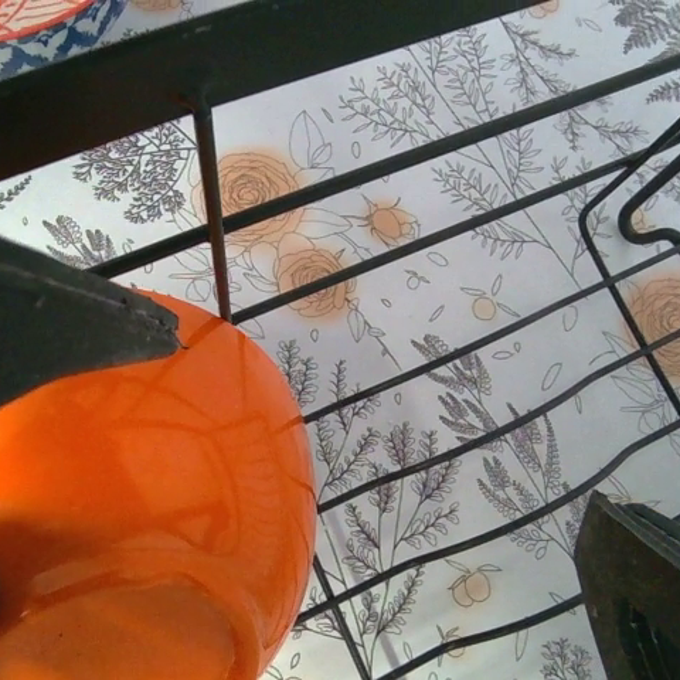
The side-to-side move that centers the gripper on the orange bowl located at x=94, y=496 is 3.1 centimetres left.
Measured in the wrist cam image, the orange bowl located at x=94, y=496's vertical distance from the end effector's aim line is 0.6 centimetres up.
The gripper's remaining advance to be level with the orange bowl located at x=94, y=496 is 0.8 centimetres.
